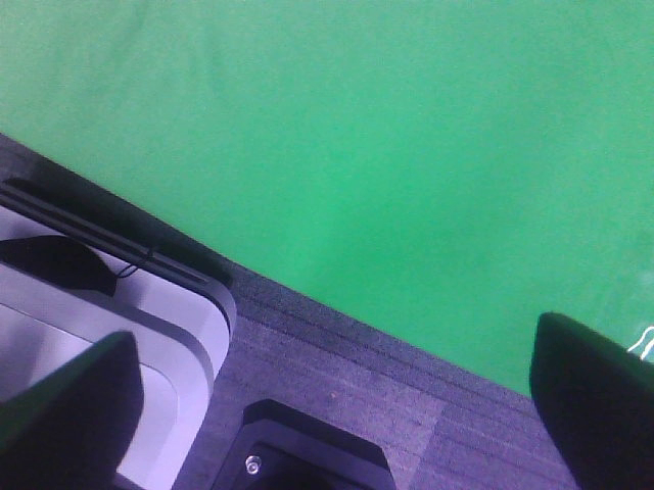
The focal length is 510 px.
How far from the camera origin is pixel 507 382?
33.1cm

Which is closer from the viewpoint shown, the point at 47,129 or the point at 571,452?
the point at 571,452

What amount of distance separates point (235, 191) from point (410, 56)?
0.435ft

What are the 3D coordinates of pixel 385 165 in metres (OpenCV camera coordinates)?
(0.036, -0.037, 0.313)

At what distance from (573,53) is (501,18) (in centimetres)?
5.0

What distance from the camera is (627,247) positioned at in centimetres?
32.9

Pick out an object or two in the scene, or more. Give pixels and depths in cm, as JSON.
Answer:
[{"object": "grey housing", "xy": [124, 317], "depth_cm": 53.1}]

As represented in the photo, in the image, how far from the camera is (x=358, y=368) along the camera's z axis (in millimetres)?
1147

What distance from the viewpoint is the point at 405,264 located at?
31.9 centimetres

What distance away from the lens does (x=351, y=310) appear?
0.32m

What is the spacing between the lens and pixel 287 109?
1.002 feet

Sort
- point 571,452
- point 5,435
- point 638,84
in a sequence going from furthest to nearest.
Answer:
point 638,84 > point 571,452 > point 5,435

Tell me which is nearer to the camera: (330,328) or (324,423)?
(324,423)

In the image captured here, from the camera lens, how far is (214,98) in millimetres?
302

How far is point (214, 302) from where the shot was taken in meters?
0.83

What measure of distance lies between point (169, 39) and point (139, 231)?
82.9 centimetres

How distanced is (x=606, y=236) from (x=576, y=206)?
0.03 meters

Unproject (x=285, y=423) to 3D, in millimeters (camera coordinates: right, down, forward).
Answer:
(-24, 112, 291)
